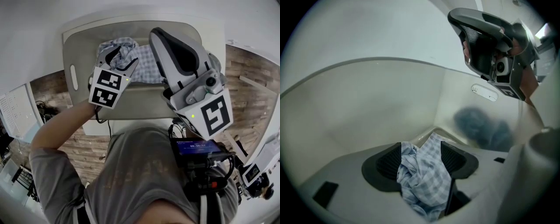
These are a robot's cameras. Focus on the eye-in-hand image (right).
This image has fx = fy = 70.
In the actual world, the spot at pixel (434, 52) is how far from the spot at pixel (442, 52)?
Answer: approximately 7.1 cm
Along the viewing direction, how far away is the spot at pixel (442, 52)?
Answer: approximately 28.1 cm
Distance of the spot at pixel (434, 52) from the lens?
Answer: approximately 25.3 cm
